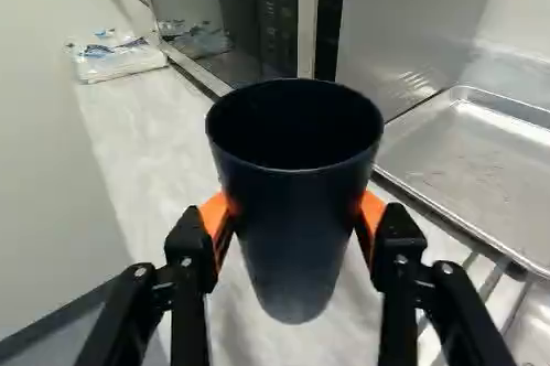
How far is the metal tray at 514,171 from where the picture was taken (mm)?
334 mm
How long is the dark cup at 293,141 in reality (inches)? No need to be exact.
5 in
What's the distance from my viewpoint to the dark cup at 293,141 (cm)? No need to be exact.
19 cm
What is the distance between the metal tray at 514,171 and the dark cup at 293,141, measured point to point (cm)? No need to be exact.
32 cm
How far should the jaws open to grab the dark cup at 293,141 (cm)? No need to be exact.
7 cm
